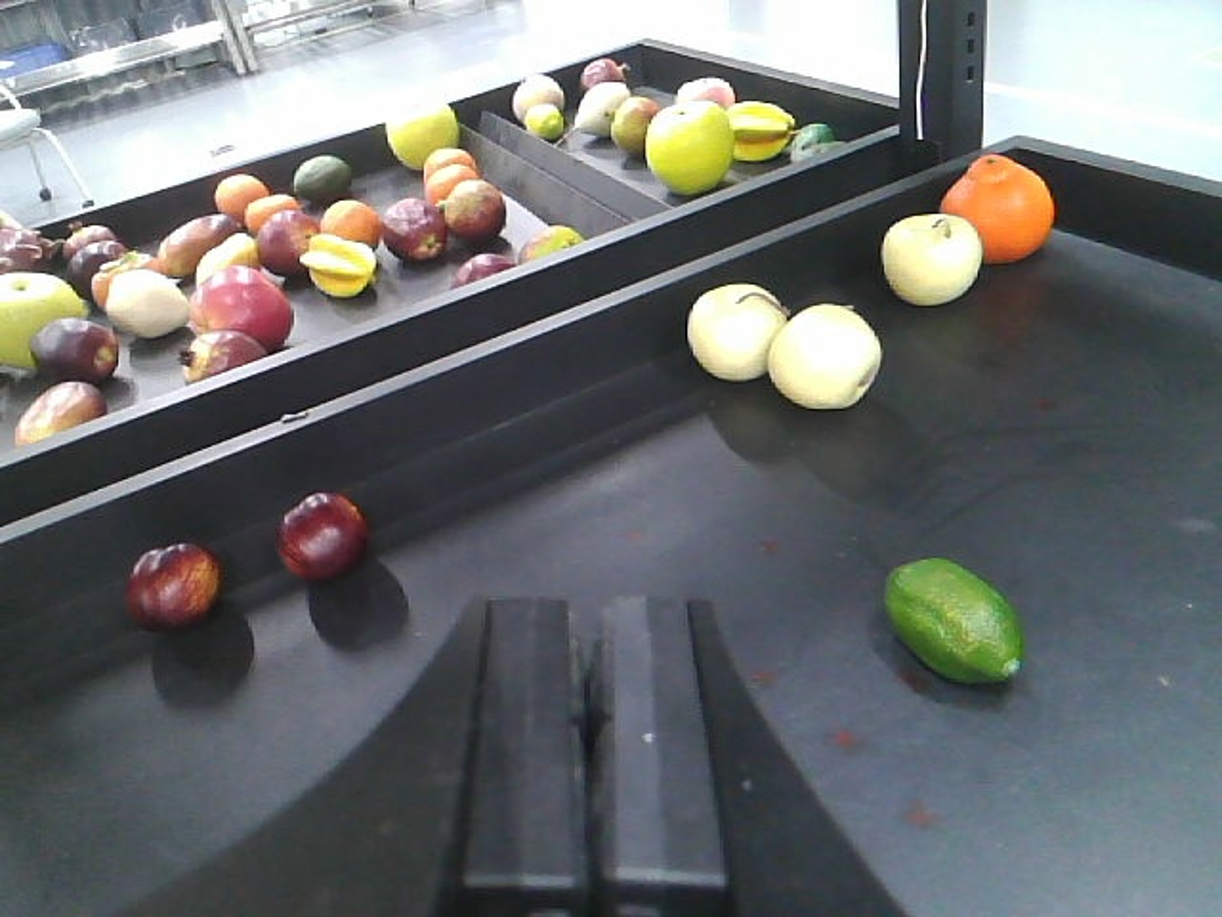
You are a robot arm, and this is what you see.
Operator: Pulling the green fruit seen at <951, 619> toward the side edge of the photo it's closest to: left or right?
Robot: right
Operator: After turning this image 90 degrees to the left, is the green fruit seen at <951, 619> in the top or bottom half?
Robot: top
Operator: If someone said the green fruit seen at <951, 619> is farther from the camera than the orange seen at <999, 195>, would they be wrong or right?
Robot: wrong
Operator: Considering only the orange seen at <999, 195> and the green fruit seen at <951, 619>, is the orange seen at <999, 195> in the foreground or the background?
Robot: the background
